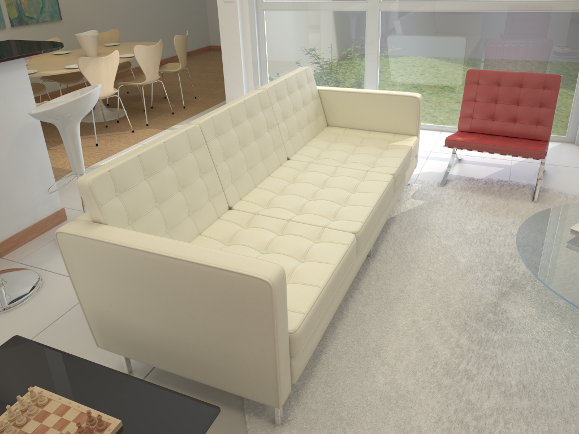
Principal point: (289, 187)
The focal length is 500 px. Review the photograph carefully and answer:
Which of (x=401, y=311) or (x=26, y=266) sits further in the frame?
(x=26, y=266)

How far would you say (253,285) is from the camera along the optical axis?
1.66m

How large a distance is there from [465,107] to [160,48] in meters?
3.51

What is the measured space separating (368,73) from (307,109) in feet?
5.90

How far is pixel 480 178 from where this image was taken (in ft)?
13.4

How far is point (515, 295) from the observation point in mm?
2668

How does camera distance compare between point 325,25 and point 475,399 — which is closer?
point 475,399

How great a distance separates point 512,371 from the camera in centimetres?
218

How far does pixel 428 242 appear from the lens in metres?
3.19

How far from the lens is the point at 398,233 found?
3.32 metres

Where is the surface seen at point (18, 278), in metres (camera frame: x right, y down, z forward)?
(-1.57, 0.53, 2.91)

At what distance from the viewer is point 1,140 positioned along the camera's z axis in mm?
3123

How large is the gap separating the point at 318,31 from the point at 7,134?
3299 millimetres

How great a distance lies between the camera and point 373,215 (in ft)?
8.86

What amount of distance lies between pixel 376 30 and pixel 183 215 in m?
3.46

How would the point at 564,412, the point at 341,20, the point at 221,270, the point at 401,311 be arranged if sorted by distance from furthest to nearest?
1. the point at 341,20
2. the point at 401,311
3. the point at 564,412
4. the point at 221,270

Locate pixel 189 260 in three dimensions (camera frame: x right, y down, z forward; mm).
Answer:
(-347, 255, 1740)

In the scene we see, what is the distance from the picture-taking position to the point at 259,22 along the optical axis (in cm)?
555

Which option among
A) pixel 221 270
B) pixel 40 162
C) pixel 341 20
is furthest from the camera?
pixel 341 20

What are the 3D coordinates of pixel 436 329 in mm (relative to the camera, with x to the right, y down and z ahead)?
(717, 696, 2447)

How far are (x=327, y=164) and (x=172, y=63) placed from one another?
4.13m

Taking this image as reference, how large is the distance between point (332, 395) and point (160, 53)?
4.76 metres

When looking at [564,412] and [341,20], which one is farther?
[341,20]
